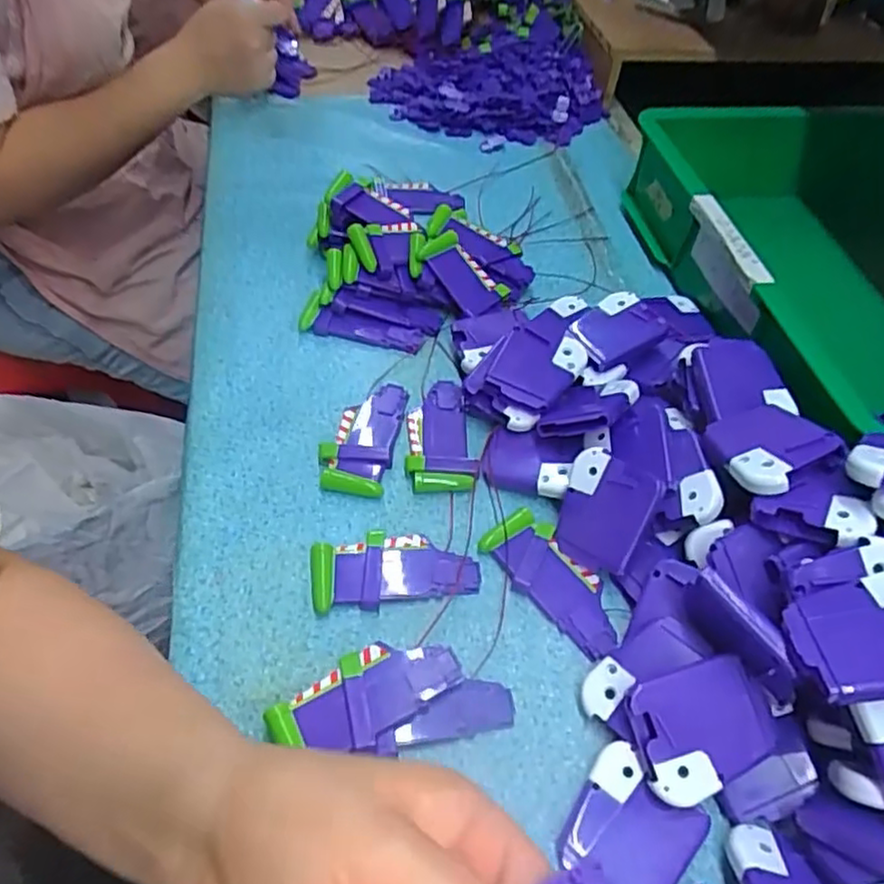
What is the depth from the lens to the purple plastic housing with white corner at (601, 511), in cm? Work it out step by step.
Opposite edges: (626, 464), (574, 561)
Actual size across the line of sight ≈ 6.1 cm
Size in the image = sqrt((626 - 574)^2 + (561 - 464)^2) = 110 px
Focal length ≈ 690 px
Distance from the camera = focal length * actual size / size in the image = 690 * 6.1 / 110 = 38.3 cm
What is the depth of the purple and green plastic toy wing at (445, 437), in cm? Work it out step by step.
Opposite edges: (439, 381), (442, 492)
Actual size across the line of sight ≈ 7.2 cm
Size in the image = sqrt((442 - 439)^2 + (492 - 381)^2) = 111 px
Distance from the camera = focal length * actual size / size in the image = 690 * 7.2 / 111 = 44.8 cm
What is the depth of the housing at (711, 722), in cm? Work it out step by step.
Opposite edges: (641, 756), (768, 708)
Actual size across the line of sight ≈ 6.1 cm
Size in the image = sqrt((768 - 641)^2 + (756 - 708)^2) = 136 px
Distance from the camera = focal length * actual size / size in the image = 690 * 6.1 / 136 = 30.9 cm
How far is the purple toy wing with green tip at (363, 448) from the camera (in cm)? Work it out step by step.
Opposite edges: (387, 383), (356, 496)
Actual size across the line of sight ≈ 7.5 cm
Size in the image = sqrt((387 - 356)^2 + (496 - 383)^2) = 117 px
Distance from the camera = focal length * actual size / size in the image = 690 * 7.5 / 117 = 44.2 cm
